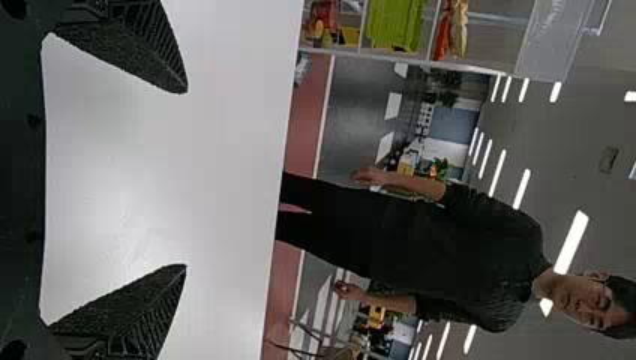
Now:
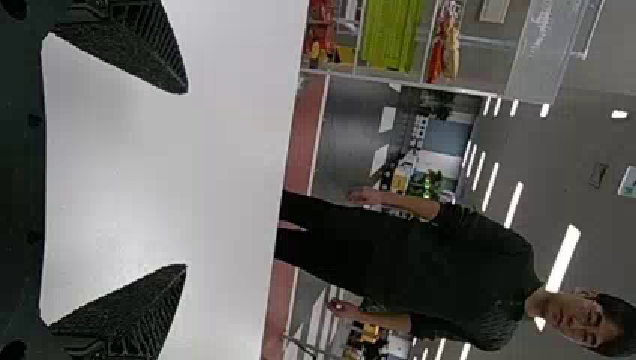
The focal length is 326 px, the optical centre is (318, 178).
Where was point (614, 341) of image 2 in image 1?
[623, 325]
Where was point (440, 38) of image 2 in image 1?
[447, 13]
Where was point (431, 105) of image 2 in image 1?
[437, 92]
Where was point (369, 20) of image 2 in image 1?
out of view
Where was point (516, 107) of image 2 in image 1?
[526, 90]
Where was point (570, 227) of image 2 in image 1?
[579, 213]
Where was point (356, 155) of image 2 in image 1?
[361, 142]
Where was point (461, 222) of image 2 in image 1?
[467, 203]
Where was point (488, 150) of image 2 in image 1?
[495, 138]
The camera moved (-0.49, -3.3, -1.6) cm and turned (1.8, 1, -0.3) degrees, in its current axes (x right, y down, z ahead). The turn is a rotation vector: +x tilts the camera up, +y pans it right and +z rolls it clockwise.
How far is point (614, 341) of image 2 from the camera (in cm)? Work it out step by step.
Match in image 1: (623, 325)
Lens distortion: small
Corrected for the turn = (623, 325) rotated by (-1.8, -1, 0.3) degrees = (616, 337)
Disparity in y = 337 - 341 = -4 px, too small to triangulate
Depth ~ 101.0 cm
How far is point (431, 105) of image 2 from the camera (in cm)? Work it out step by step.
Match in image 1: (437, 92)
Lens distortion: small
Corrected for the turn = (437, 92) rotated by (-1.8, -1, 0.3) degrees = (430, 104)
Disparity in x = 430 - 431 = -1 px, too small to triangulate
Depth ~ 661.1 cm
